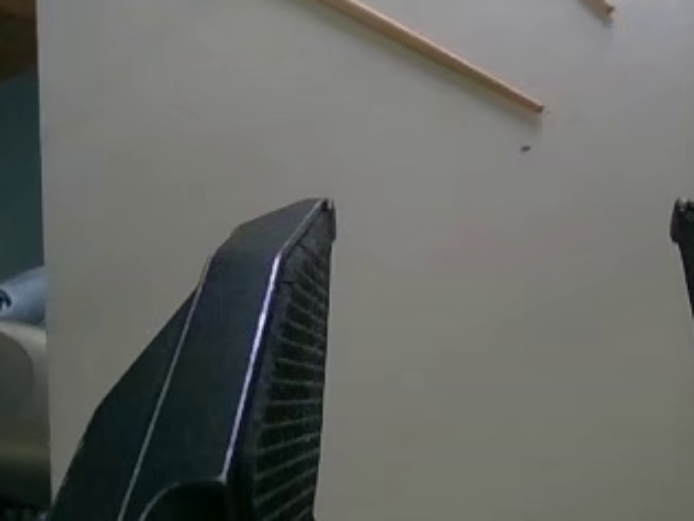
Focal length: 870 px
[request] Camera distance of the spot at column 648, row 56?
Options: 8 in | 14 in | 24 in
[reply] 14 in
[request] Camera distance of the spot at column 29, row 405?
Options: 19 in | 37 in
[reply] 19 in
[request] Camera distance of the spot at column 49, row 34?
Options: 17 in | 7 in | 25 in | 11 in
[reply] 17 in
[request] Camera distance of the spot at column 273, row 392?
Options: 3 in | 12 in | 6 in
[reply] 3 in
[request] Camera distance of the spot at column 515, row 515?
Options: 10 in | 6 in | 4 in
[reply] 10 in
[request] Camera distance of the spot at column 451, row 179?
Options: 39 in | 23 in | 13 in | 7 in
[reply] 13 in
[request] Is the spot at column 106, row 473 less than 6 in away from where the picture was taken?
Options: Yes | No
[reply] Yes
